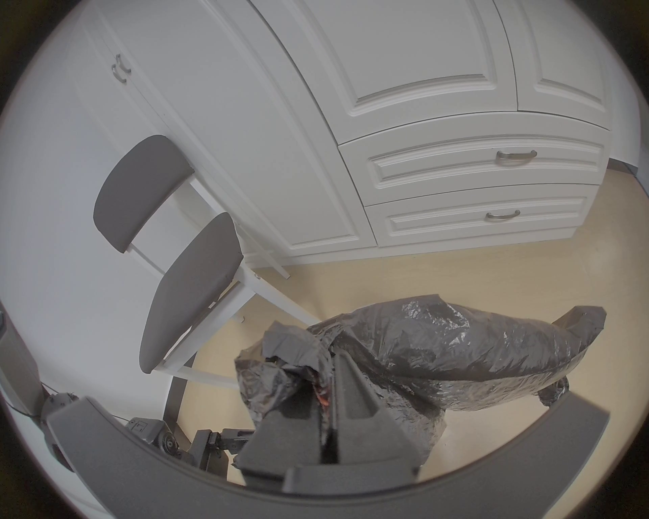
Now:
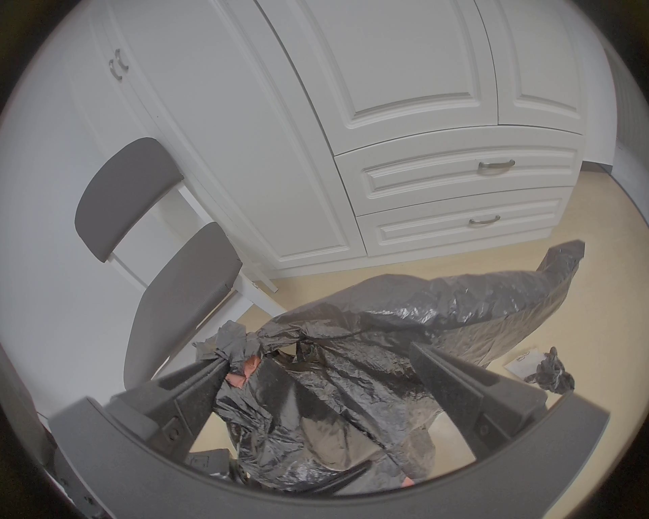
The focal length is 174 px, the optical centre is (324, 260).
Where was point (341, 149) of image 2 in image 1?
[345, 137]
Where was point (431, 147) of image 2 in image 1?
[443, 134]
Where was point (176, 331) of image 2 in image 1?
[185, 318]
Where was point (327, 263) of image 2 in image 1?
[337, 252]
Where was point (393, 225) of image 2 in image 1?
[404, 216]
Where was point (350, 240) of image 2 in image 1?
[359, 230]
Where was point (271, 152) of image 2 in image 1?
[275, 143]
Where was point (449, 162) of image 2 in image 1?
[463, 150]
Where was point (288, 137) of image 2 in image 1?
[291, 127]
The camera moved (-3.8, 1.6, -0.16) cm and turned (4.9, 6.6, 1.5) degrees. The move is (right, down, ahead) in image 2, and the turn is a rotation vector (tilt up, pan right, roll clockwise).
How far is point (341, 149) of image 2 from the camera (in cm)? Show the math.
Match in image 1: (345, 137)
Lens distortion: too large to triangulate
Depth by eye: about 35.1 cm
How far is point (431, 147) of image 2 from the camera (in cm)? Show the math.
Match in image 1: (443, 134)
Lens distortion: too large to triangulate
Depth by eye: about 30.7 cm
